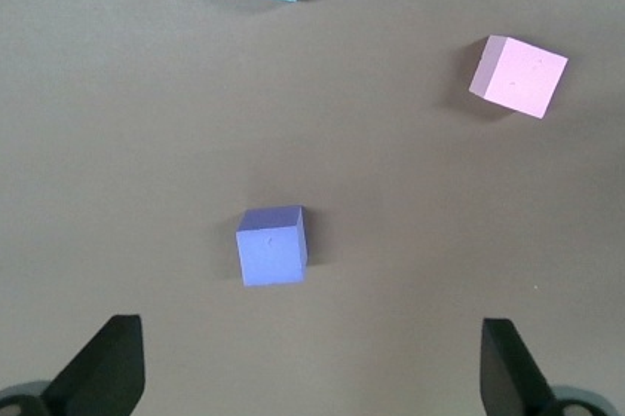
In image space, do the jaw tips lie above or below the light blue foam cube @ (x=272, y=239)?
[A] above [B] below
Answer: [B] below
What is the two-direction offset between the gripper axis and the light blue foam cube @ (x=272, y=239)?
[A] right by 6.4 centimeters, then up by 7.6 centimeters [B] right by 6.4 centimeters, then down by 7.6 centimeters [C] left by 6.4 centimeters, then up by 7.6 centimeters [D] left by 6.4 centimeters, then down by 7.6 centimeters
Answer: [D] left by 6.4 centimeters, then down by 7.6 centimeters
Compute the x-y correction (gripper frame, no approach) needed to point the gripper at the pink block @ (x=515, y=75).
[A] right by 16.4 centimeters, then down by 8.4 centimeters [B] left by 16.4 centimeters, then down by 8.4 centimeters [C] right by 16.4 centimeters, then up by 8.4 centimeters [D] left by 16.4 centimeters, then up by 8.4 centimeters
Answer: [C] right by 16.4 centimeters, then up by 8.4 centimeters
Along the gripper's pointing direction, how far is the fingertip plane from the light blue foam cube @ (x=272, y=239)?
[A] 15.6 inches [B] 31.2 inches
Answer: [A] 15.6 inches
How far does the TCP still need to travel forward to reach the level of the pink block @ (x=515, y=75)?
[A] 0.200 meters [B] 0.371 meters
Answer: [B] 0.371 meters
